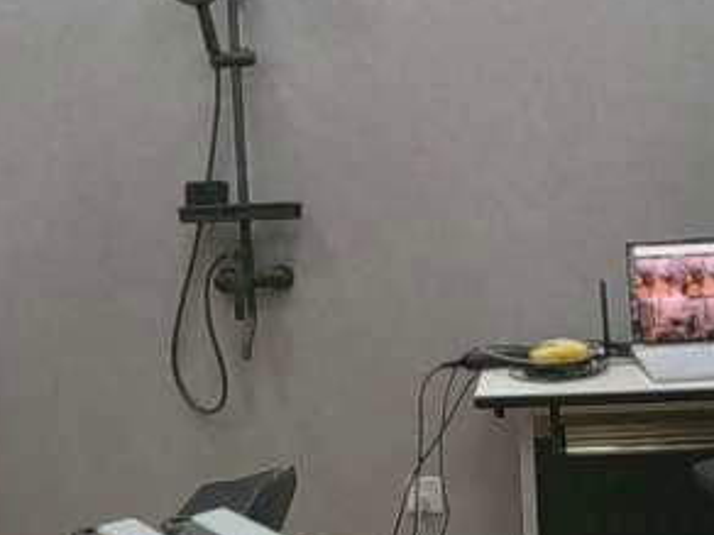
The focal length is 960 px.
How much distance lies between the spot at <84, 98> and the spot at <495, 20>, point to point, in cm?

Just about 102.3 cm.

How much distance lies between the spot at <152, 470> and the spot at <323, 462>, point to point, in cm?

Just about 43.7 cm.

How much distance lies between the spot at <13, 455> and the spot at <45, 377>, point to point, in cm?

Just about 22.2 cm.

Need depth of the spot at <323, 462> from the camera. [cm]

The camera is 240.2 cm from the spot at <323, 462>.

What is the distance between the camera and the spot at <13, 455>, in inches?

Around 100.7 in.

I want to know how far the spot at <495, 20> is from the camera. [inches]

Around 88.3 in.

